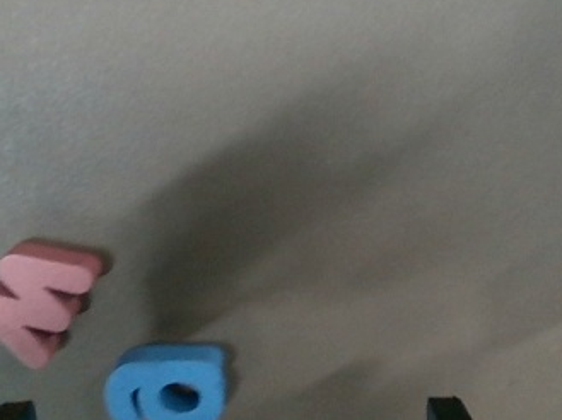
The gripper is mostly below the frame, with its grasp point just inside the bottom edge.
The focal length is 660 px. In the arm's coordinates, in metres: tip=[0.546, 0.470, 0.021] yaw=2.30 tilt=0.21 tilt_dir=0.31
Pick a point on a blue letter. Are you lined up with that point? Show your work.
Blue letter: at (168, 386)
Where the gripper would land: (244, 356)
Error right in the picture ~ -0.021 m
Error up in the picture ~ -0.008 m
Picture right, in the arm's axes = (cos(yaw), sin(yaw)) = (cos(2.30), sin(2.30)) = (-0.666, 0.746)
Picture up, in the arm's axes = (-sin(yaw), cos(yaw)) = (-0.746, -0.666)
Move = error right * picture right + error up * picture up = -0.021 * (-0.666, 0.746) + (-0.008) * (-0.746, -0.666) = (0.020, -0.010) m
New position = tip + move = (0.546, 0.470) + (0.020, -0.010) = (0.566, 0.460) m
Length of the move = sqrt(0.020**2 + (-0.010)**2) = 0.022 m
Lined up (within 0.02 m)? 0.022 >= 0.02, so no
